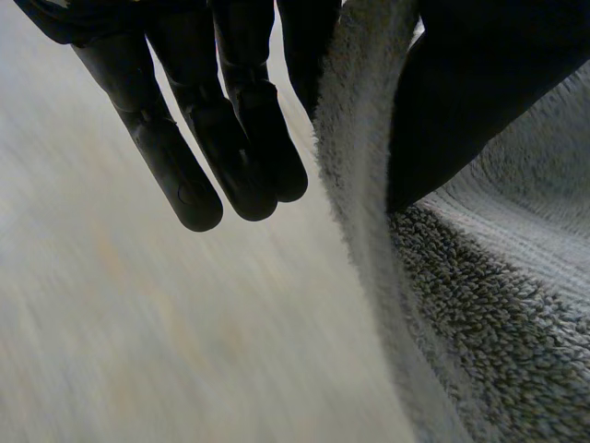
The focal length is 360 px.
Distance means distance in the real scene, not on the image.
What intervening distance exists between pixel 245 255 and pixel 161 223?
0.428 ft

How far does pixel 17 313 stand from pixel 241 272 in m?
0.29

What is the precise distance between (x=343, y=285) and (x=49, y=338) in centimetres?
38.8

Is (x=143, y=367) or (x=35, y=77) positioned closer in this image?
(x=143, y=367)

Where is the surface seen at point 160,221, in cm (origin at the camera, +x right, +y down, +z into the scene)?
(-19.5, -0.4, 52.3)

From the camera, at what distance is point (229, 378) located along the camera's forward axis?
1.483 ft

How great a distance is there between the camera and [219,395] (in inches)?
17.49

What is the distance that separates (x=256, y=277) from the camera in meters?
0.50

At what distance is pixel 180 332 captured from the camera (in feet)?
1.54

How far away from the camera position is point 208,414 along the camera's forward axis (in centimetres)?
43.6

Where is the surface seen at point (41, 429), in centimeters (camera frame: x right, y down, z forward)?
(-29.7, 23.9, 41.9)

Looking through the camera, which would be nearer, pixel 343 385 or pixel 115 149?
pixel 343 385

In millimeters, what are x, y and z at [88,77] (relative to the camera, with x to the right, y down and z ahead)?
(-355, -252, 613)

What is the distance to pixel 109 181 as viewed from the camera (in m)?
0.54

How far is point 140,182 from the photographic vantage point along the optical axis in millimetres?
544

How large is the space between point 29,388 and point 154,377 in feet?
0.48

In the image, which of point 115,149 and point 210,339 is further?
point 115,149

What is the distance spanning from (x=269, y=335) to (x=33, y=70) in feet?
1.95

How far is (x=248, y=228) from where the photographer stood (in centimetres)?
52.8

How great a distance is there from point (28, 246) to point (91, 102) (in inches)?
9.96

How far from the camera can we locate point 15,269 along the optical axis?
48.4 cm
